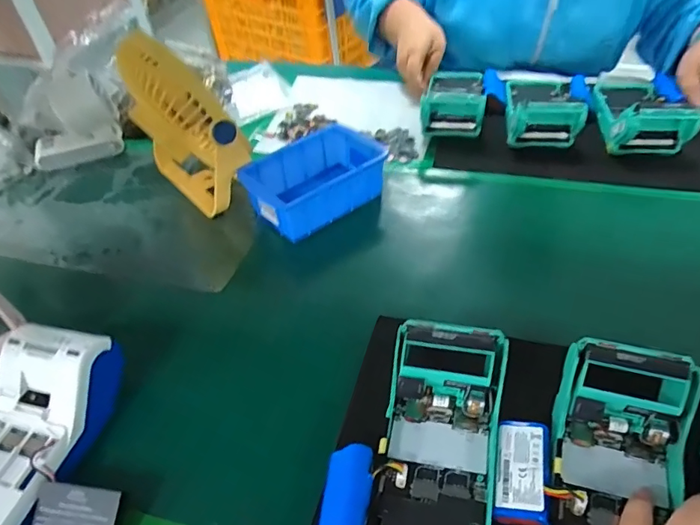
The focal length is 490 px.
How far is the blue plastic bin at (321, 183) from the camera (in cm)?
55.0
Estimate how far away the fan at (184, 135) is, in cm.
53.5
